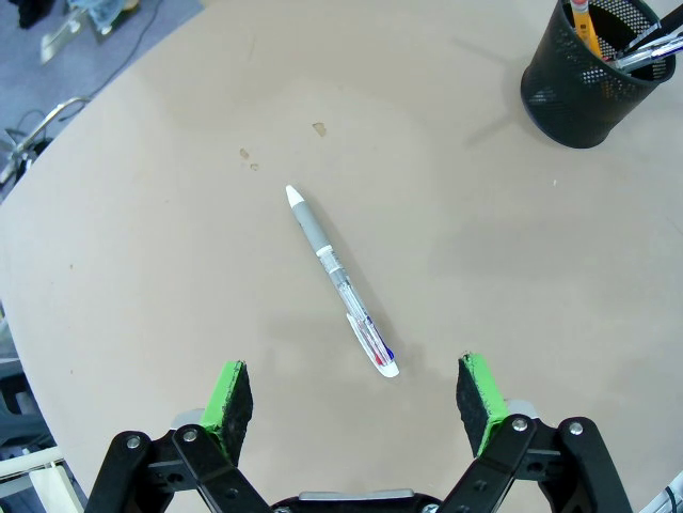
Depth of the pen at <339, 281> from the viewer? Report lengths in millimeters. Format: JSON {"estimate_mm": 242}
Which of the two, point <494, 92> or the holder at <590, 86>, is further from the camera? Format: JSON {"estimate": "point <494, 92>"}
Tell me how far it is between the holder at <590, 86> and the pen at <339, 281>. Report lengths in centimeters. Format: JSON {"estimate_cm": 19.2}
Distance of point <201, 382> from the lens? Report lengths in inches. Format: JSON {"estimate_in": 10.1}
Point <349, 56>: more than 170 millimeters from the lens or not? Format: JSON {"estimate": true}
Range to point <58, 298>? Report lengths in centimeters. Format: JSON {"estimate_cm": 28.4}
